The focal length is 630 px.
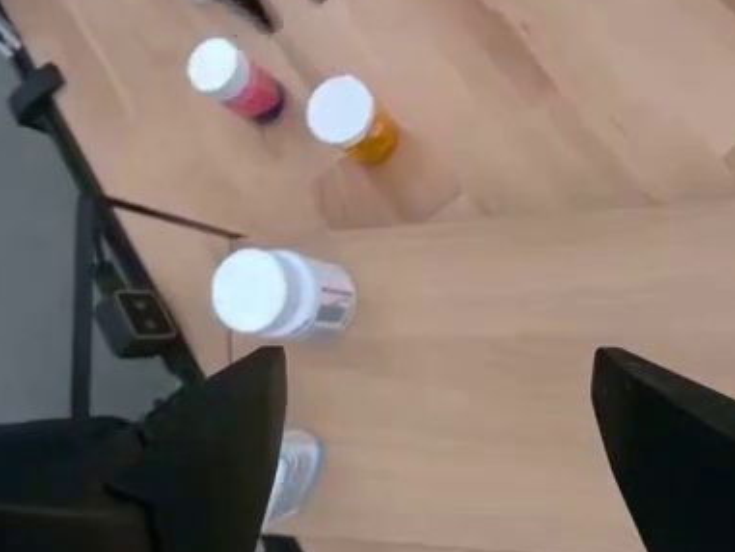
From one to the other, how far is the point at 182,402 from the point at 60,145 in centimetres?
56.0

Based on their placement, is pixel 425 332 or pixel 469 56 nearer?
pixel 425 332

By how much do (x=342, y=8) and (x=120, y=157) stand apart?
22.6 centimetres

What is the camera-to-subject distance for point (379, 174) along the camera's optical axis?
17.90 inches

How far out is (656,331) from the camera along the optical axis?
34.0cm

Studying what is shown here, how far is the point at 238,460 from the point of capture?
0.081 meters

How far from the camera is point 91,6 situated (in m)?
0.568

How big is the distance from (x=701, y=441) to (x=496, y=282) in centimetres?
30.1

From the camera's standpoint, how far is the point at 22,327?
1666 mm

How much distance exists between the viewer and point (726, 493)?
0.232 ft

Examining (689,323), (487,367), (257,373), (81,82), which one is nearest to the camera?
(257,373)

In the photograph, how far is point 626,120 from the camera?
39.9cm

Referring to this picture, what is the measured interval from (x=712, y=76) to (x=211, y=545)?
42.0cm

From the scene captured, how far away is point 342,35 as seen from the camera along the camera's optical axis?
1.561 feet

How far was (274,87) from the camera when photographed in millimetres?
472

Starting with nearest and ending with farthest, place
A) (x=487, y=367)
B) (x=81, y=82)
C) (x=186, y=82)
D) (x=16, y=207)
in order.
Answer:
(x=487, y=367) < (x=186, y=82) < (x=81, y=82) < (x=16, y=207)

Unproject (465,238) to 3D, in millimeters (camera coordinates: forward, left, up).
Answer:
(382, -60, 23)

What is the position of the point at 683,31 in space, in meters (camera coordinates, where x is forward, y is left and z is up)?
(0.392, -0.204, 0.157)

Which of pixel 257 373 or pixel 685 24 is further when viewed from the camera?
pixel 685 24

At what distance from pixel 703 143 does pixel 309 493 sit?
0.330 m

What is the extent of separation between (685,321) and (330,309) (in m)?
0.198

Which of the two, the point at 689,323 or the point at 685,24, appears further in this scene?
the point at 685,24

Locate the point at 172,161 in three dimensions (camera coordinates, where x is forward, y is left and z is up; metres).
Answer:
(0.520, 0.160, 0.095)
